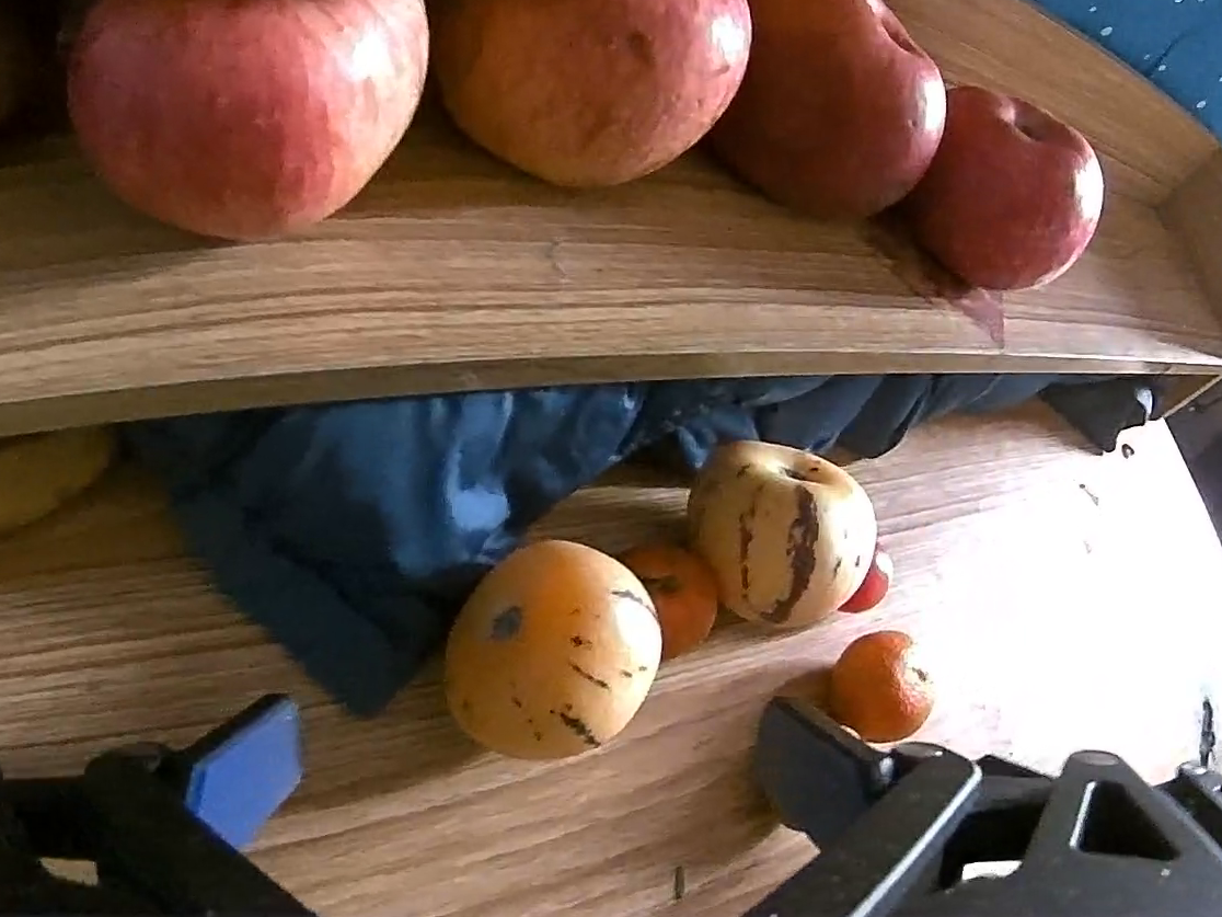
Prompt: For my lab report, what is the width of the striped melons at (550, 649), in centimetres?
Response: About 4.2 centimetres

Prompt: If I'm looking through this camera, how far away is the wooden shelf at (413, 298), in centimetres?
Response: About 14.7 centimetres

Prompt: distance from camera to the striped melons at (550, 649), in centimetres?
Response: About 15.5 centimetres

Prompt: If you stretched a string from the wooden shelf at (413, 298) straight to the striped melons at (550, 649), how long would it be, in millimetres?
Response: About 71 millimetres

